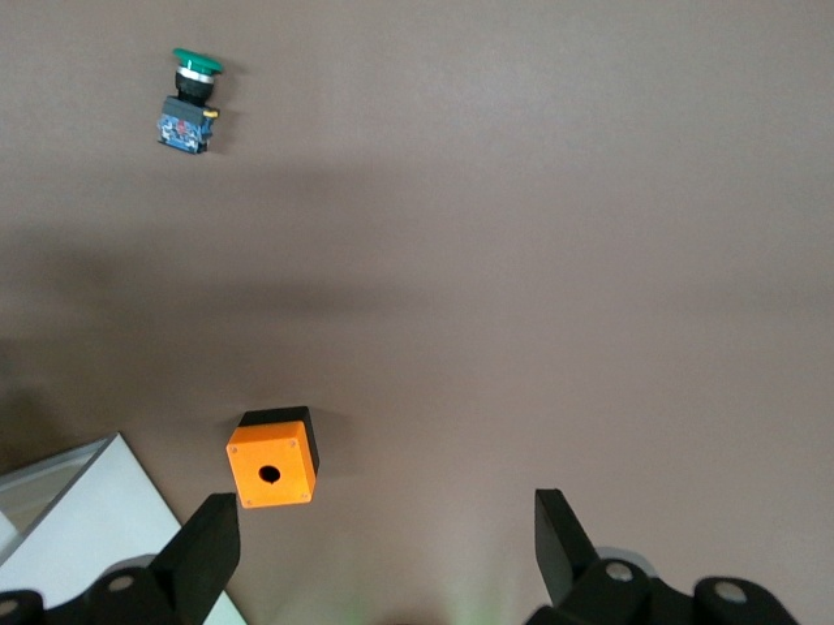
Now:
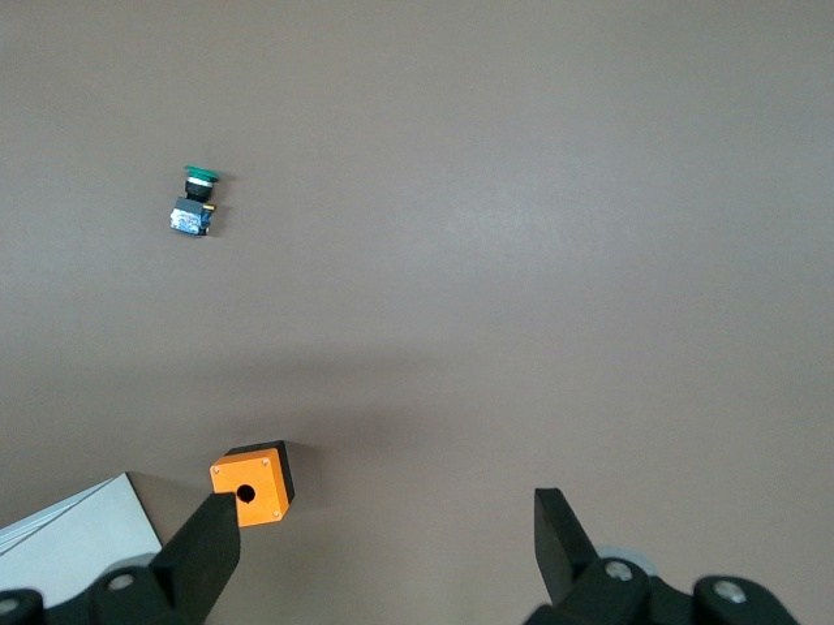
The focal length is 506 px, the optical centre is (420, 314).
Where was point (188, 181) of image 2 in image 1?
[179, 74]
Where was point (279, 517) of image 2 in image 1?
[308, 498]
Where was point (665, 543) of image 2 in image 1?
[709, 520]
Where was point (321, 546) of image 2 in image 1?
[347, 511]
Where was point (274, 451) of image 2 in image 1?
[300, 425]
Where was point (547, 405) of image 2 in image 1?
[617, 383]
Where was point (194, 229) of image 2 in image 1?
[192, 146]
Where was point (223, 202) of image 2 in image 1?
[229, 105]
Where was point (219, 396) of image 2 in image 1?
[230, 354]
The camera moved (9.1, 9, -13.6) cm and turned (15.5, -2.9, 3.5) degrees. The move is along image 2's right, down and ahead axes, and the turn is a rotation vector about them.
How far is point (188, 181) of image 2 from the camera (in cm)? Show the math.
Same point in image 1: (179, 74)
Lens distortion: small
Without the rotation = (179, 74) rotated by (-15.5, 2.9, -3.5) degrees = (218, 242)
Parallax in y = 242 - 181 = 61 px
Pixels from centre = 242 - 314 = -72 px
Depth = (focal length * move down - pixels from centre * move ahead) / parallax = (506 * 9 - (-72) * (-13.6)) / 61 = (4554 - 979.2) / 61 = 3574.8 / 61 = 58.6 cm
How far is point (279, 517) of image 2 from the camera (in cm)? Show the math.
Same point in image 1: (308, 498)
Lens distortion: small
Without the rotation = (308, 498) rotated by (-15.5, 2.9, -3.5) degrees = (337, 679)
Parallax in y = 679 - 517 = 162 px
Pixels from centre = 679 - 314 = 365 px
Depth = (focal length * move down - pixels from centre * move ahead) / parallax = (506 * 9 - 365 * (-13.6)) / 162 = (4554 - (-4964)) / 162 = 9518 / 162 = 58.8 cm
